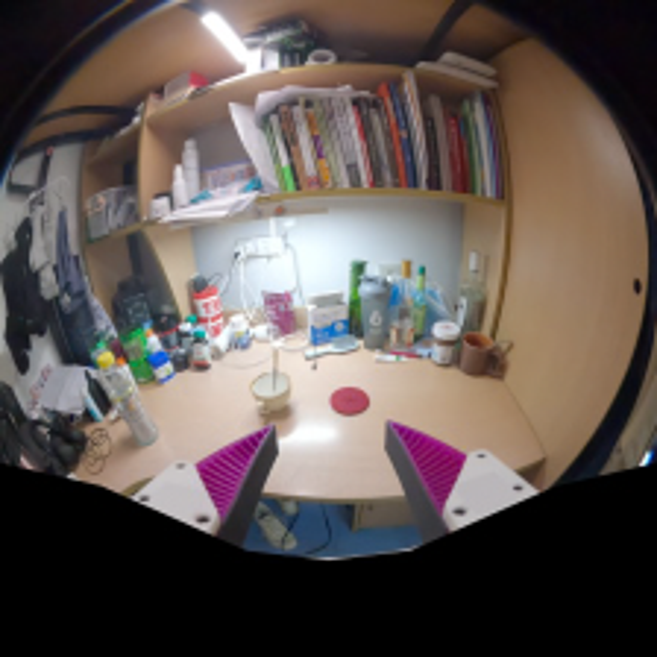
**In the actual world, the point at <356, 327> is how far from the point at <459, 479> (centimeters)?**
78.5 cm

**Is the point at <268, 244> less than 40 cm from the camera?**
nope

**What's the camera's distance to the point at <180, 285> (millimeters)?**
791 mm

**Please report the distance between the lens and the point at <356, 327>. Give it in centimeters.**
85.9 cm

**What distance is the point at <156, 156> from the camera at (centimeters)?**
51.7 cm

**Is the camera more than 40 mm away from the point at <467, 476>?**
yep

